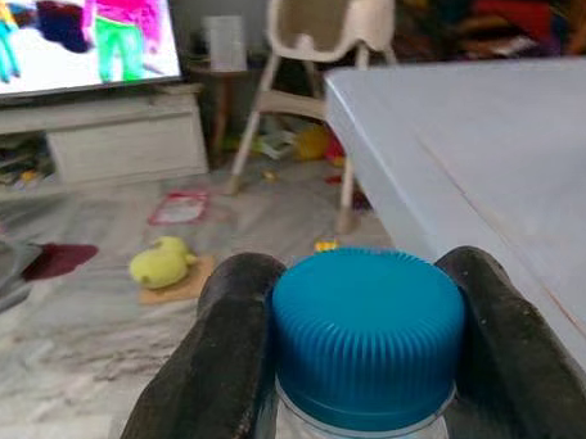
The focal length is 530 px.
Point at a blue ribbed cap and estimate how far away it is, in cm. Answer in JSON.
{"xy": [369, 320], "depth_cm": 7.3}
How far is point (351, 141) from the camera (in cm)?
40.6
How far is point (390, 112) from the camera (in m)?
0.41
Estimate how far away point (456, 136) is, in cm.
37.8
